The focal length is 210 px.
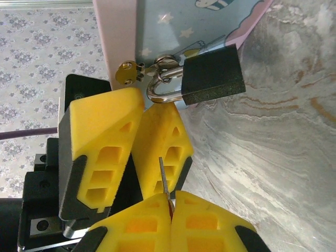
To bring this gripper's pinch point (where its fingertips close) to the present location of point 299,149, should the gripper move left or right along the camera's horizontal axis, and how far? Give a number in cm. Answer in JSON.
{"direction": "right", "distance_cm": 5.5}

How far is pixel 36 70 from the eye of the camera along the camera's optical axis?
634 millimetres

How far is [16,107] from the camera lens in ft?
2.029

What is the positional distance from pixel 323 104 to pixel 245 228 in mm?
52

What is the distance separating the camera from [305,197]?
0.290 ft

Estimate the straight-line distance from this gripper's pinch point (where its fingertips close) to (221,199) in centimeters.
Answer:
9.7

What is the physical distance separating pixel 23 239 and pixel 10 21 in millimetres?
753

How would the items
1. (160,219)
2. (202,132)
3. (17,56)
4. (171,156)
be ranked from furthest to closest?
1. (17,56)
2. (202,132)
3. (171,156)
4. (160,219)

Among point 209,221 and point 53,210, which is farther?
point 53,210

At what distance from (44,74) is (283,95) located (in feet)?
2.360

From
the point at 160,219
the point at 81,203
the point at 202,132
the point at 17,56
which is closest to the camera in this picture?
the point at 160,219

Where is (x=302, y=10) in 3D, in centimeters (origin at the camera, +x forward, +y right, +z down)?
(7.6, 5.0, -4.3)

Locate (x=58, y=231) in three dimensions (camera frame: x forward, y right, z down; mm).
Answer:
(119, -65, 62)

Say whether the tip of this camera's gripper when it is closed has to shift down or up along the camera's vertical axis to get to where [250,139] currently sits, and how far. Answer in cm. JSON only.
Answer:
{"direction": "up", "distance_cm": 2.8}

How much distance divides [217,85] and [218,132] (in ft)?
0.261

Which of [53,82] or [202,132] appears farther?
[53,82]

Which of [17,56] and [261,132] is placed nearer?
[261,132]

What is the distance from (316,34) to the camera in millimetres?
72

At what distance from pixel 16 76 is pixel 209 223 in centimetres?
75.3

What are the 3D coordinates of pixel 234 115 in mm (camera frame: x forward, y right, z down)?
(133, 43, -7)

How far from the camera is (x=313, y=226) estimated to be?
0.086m

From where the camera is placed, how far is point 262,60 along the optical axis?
10.1cm

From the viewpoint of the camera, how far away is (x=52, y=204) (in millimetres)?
124

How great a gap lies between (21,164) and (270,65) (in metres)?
0.739

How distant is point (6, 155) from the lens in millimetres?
613

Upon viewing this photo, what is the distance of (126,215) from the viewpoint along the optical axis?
7.2 centimetres

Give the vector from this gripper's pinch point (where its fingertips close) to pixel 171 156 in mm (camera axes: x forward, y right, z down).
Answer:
(23, 0, -18)
